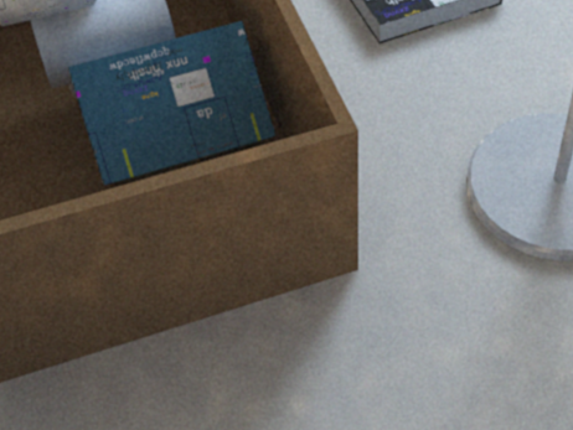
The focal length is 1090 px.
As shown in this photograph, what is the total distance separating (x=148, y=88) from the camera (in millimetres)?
884

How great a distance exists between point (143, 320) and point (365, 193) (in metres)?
0.225

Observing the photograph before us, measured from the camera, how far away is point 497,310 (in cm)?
85.5

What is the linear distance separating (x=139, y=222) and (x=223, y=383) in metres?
0.156

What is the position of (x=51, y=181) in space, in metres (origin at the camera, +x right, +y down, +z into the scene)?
(-0.205, -0.029, 0.957)

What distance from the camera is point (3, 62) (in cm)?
105.1

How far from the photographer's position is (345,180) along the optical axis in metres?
0.790

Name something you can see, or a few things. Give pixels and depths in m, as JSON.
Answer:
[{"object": "mug", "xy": [102, 30], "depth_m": 0.934}, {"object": "box", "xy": [171, 102], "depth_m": 0.887}]

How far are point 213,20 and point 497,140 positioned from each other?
31.3 cm

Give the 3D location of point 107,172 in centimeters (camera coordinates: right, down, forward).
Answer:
(-14.4, -3.4, 87.9)

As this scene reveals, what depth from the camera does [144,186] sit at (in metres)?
0.731

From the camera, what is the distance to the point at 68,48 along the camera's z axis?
931 millimetres

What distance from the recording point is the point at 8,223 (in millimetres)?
717

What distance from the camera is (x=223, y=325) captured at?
2.824 ft
